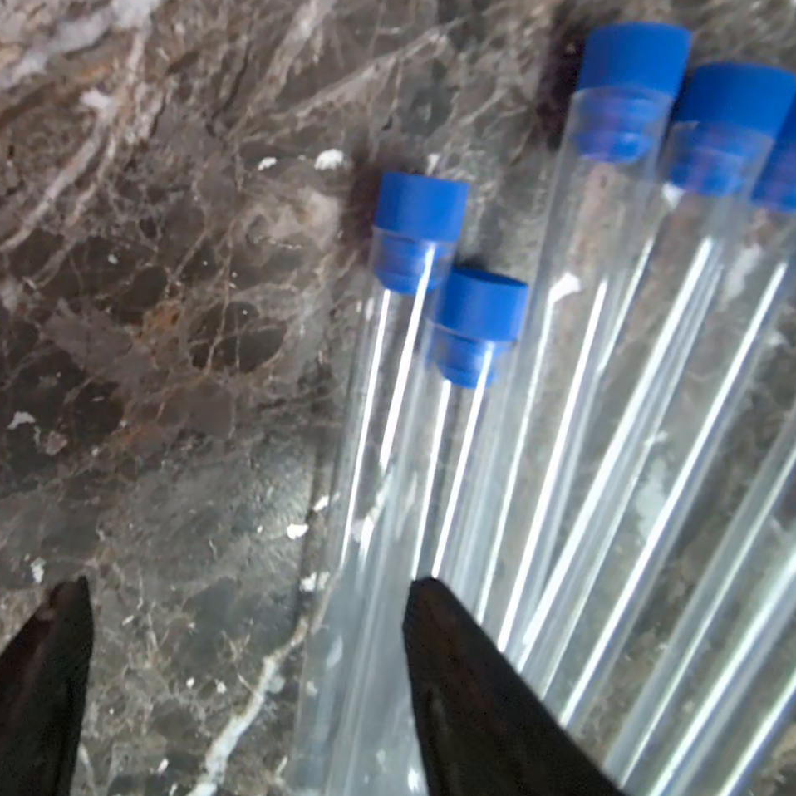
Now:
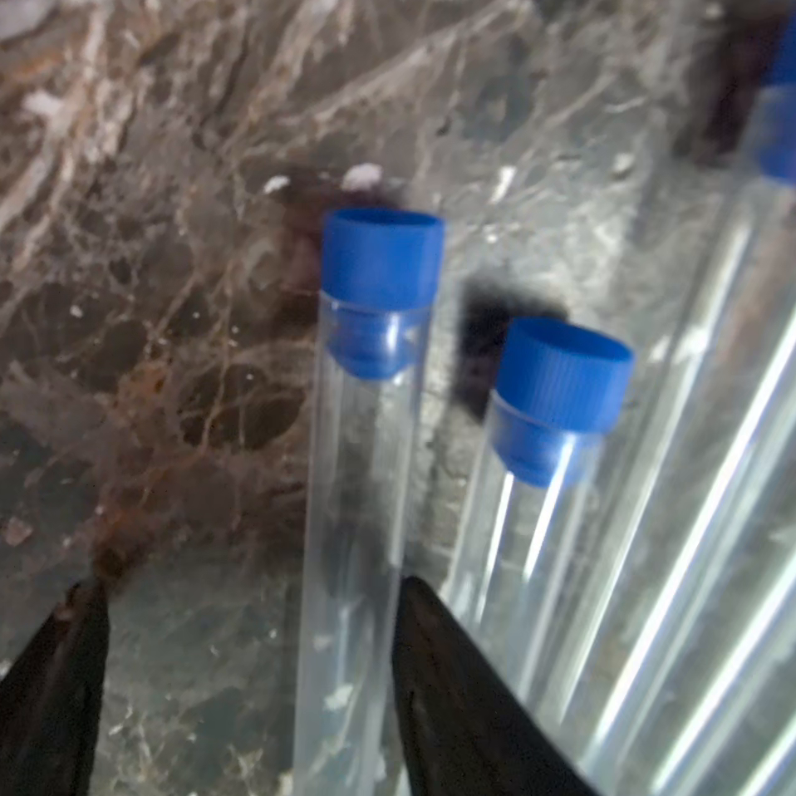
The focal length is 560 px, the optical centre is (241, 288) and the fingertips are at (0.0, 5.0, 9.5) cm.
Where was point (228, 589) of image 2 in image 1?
[224, 490]
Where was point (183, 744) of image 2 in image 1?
[184, 632]
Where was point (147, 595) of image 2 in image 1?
[159, 497]
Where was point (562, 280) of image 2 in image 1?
[476, 239]
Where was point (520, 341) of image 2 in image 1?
[453, 277]
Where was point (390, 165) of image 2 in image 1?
[350, 151]
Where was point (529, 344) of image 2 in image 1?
[459, 279]
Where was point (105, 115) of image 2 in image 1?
[141, 109]
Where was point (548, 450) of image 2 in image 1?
[475, 357]
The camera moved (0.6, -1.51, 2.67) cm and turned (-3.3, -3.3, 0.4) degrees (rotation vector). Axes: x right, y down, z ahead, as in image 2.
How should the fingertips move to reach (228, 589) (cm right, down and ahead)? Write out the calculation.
In image 1: (224, 490)
Lens distortion: small
Corrected for the turn = (224, 490) rotated by (3.3, 3.3, -0.4) degrees = (258, 454)
Shift in y = 454 − 589 = -135 px
Pixels from centre = 454 − 288 = 166 px
Depth = (focal length × move down − pixels from centre × move ahead) / shift = (560 × (-1.51) − 166 × 2.67) / (-135) = (-845.6 − 443.22) / (-135) = -1288.82 / (-135) = 9.5 cm
Right of the camera ≈ -0.2 cm
Down from the camera ≈ 4.8 cm
From the fingertips = (right, down, depth) − fingertips = (-0.2, 4.8, 9.5) − (0.0, 5.0, 9.5) = (-0.2, -0.2, 0.0) cm
Would closing now pinch that exact spot? yes
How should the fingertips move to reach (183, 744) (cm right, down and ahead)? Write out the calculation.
In image 1: (184, 632)
Lens distortion: small
Corrected for the turn = (184, 632) rotated by (3.3, 3.3, -0.4) degrees = (220, 588)
Shift in y = 588 − 744 = -156 px
Pixels from centre = 588 − 288 = 300 px
Depth = (focal length × move down − pixels from centre × move ahead) / shift = (560 × (-1.51) − 300 × 2.67) / (-156) = (-845.6 − 801) / (-156) = -1646.6 / (-156) = 10.6 cm
Right of the camera ≈ -1.1 cm
Down from the camera ≈ 8.1 cm
From the fingertips = (right, down, depth) − fingertips = (-1.1, 8.1, 10.6) − (0.0, 5.0, 9.5) = (-1.1, 3.1, 1.1) cm
Would closing now pinch that exact spot? no
